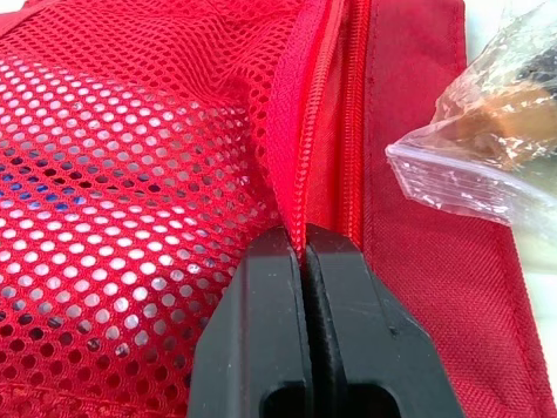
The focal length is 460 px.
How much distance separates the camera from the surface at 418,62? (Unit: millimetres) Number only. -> 162
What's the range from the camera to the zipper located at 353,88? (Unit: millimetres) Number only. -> 134
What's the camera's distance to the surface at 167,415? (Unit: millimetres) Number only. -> 82
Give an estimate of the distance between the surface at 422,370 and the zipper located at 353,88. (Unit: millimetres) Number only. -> 93
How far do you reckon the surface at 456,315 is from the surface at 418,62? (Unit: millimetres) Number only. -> 92
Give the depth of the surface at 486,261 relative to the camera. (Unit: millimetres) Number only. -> 119
